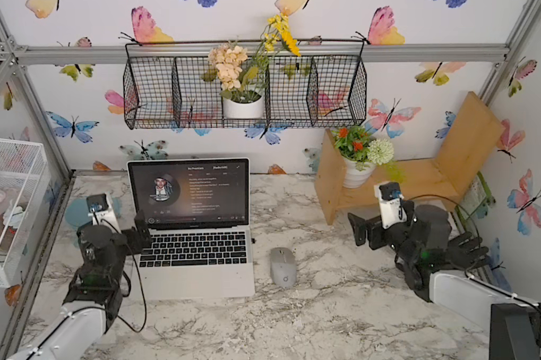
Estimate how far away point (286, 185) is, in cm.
121.0
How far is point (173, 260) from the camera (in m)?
1.029
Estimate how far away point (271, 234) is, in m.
1.096
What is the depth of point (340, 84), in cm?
100.0
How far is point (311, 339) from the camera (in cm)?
90.5
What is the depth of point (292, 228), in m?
1.102
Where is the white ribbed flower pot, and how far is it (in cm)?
(354, 175), 105.0 cm
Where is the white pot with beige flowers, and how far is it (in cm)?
(241, 92), 90.7 cm
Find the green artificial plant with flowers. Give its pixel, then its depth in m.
(354, 144), 0.974 m
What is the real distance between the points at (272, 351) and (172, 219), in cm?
42.2
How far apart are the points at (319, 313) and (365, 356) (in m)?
0.134
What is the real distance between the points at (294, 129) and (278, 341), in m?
0.553
